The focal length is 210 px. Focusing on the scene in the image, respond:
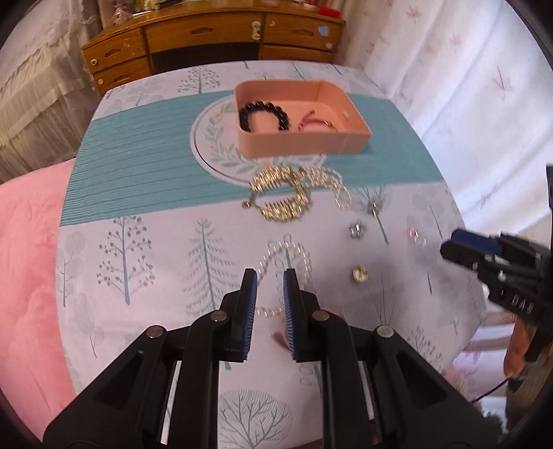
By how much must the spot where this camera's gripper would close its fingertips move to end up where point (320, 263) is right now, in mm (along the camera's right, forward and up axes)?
(54, 95, -16)

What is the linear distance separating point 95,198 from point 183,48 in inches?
32.42

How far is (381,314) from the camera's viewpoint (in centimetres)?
20.6

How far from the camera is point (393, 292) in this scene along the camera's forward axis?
0.22 meters

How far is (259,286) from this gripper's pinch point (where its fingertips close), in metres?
0.09

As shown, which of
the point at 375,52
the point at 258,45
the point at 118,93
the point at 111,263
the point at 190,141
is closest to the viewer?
the point at 111,263

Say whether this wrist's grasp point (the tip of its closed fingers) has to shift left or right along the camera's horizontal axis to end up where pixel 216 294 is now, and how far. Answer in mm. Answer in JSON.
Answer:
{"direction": "left", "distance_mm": 56}

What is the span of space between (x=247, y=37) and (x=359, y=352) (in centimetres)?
100.5

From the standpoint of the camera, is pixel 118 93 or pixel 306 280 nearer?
pixel 306 280

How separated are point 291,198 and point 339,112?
0.632 feet

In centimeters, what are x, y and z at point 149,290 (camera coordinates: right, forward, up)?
(-13.2, 19.3, -7.9)

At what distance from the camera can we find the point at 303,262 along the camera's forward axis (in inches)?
8.83

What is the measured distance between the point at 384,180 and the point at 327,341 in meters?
0.28

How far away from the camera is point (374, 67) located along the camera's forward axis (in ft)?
1.79

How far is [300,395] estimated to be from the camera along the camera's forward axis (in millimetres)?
164

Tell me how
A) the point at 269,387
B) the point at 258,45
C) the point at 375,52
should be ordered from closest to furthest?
the point at 269,387, the point at 375,52, the point at 258,45

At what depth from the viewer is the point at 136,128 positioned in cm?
28.2

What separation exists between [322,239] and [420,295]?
0.16m

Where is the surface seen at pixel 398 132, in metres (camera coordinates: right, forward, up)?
(0.254, 0.346, 0.170)

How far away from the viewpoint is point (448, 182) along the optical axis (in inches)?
15.61

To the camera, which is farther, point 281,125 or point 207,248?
point 281,125

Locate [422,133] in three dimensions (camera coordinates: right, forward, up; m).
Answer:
(0.415, 0.444, 0.232)

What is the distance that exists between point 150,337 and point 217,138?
0.898 ft

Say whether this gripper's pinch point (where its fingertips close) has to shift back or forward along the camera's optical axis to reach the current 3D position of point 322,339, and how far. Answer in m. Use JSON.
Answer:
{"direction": "back", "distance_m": 0.062}

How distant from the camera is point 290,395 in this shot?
16.3cm

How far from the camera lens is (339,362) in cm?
5.3

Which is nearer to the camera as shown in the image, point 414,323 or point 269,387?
point 269,387
